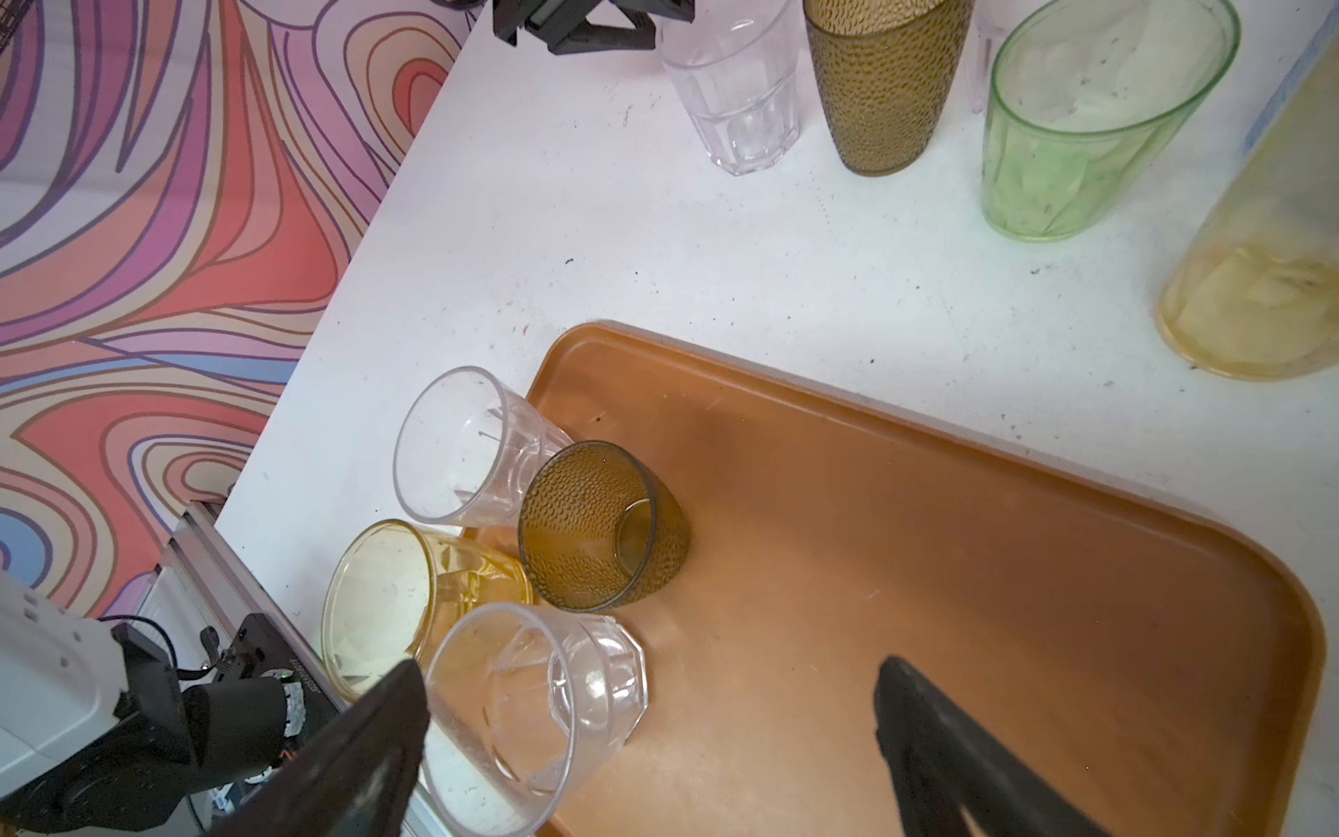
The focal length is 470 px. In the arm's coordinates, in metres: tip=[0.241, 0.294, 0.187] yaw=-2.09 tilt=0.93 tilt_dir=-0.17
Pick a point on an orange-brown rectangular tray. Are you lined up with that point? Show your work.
Orange-brown rectangular tray: pixel (1123, 637)
Going straight down, the gripper lands at: (781, 644)
Gap right in the image ≈ 0.135 m
Gap up in the image ≈ 0.003 m
Image right, in the arm's axes = (cos(yaw), sin(yaw)) = (cos(-2.09), sin(-2.09)) = (-0.496, -0.868)
Image up, in the arm's axes = (-sin(yaw), cos(yaw)) = (0.868, -0.496)
Move = gap right · image right + gap up · image up = 0.135 · (-0.496, -0.868) + 0.003 · (0.868, -0.496) = (-0.064, -0.119) m
Goal = tip + move = (0.241, 0.294) + (-0.064, -0.119) = (0.177, 0.175) m
Length of the move = √((-0.064)² + (-0.119)²) = 0.135 m
Lined up (within 0.02 m)? 0.135 ≥ 0.02, so no
